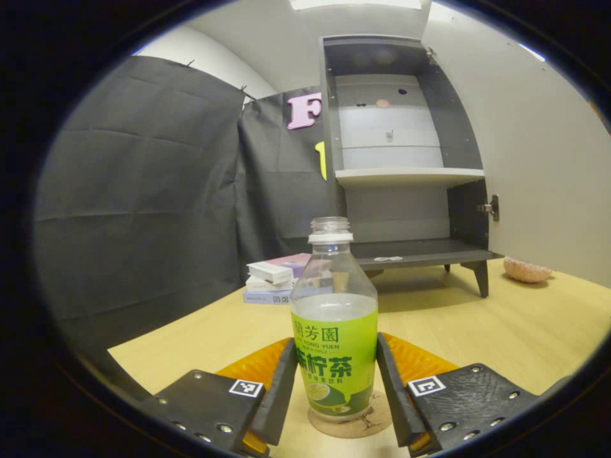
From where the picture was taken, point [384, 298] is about 47 cm away.
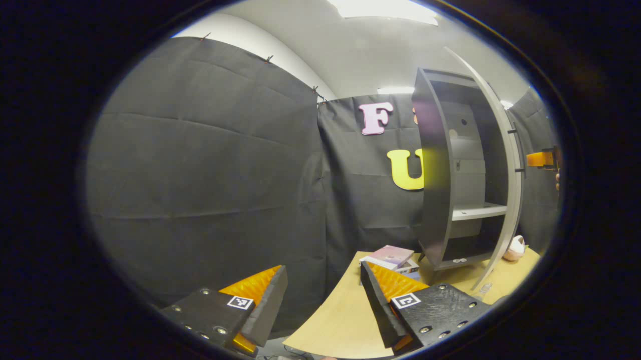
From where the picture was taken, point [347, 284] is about 54 cm away.
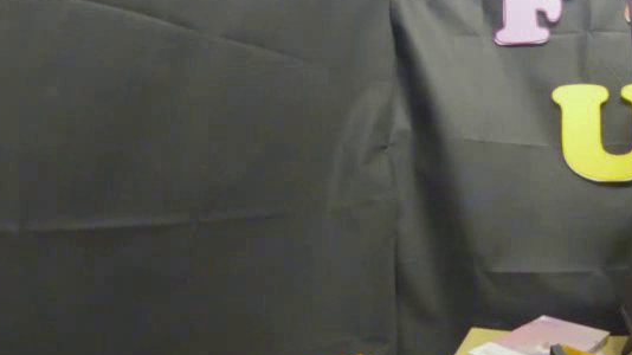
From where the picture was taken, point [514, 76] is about 103 cm away.
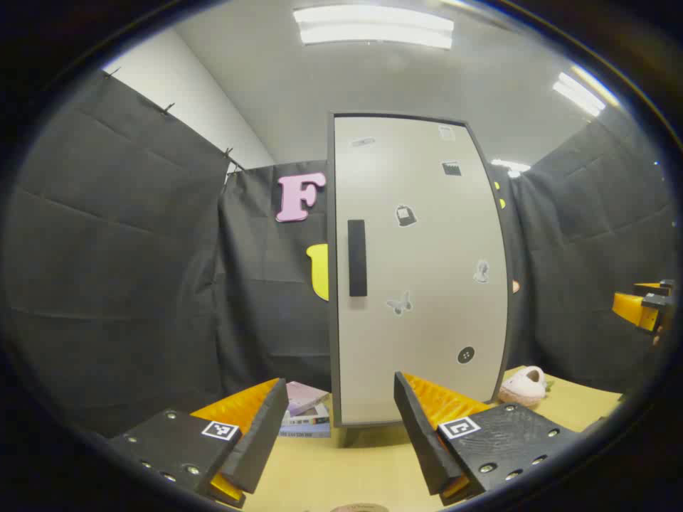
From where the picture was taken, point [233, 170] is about 150 cm away.
